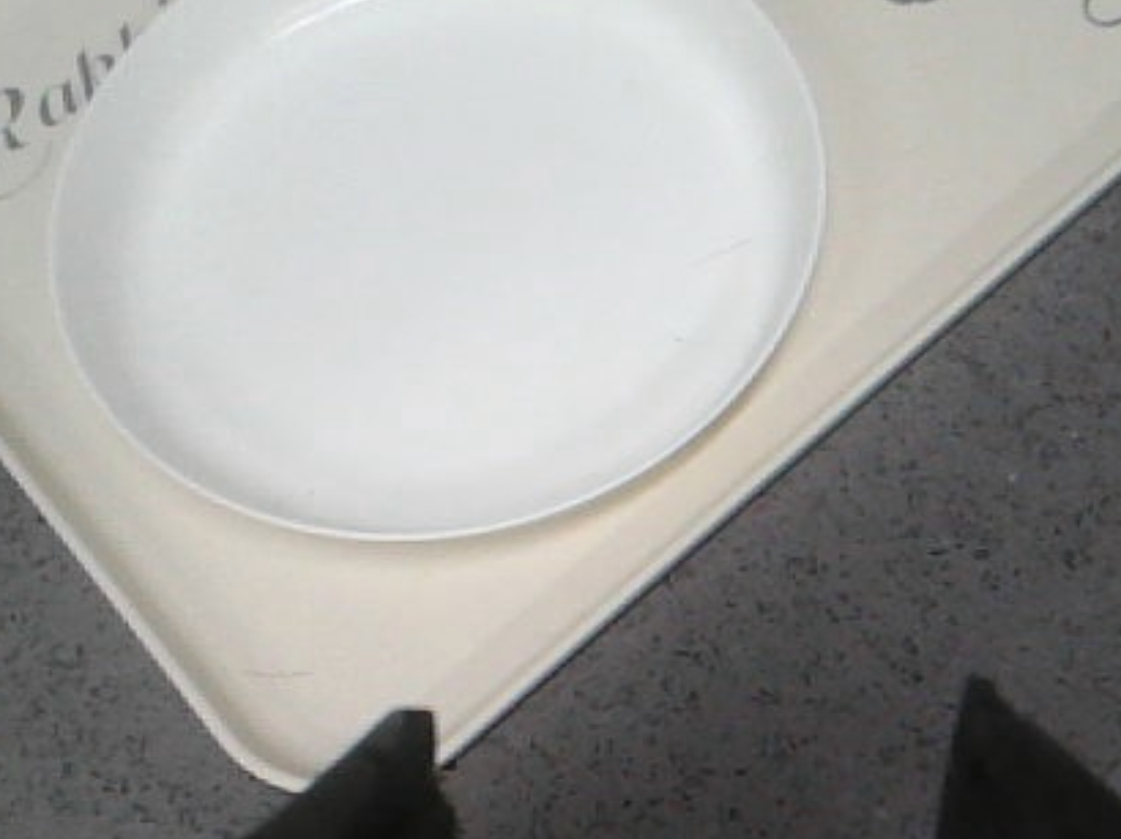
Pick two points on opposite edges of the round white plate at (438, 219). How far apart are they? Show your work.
Actual span ~ 18.4 cm
Opposite edges: (53, 221), (821, 221)
Span in the image = 821 - 53 = 768 px
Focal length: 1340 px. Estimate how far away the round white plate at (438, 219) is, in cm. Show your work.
Distance from the camera = focal length * actual span / span in the image = 1340 * 18.4 / 768 = 32.1 cm
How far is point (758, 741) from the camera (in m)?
0.283
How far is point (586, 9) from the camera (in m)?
0.358
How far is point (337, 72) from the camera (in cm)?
35.6
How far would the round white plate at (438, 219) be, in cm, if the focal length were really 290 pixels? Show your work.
Distance from the camera = focal length * actual span / span in the image = 290 * 18.4 / 768 = 6.9 cm
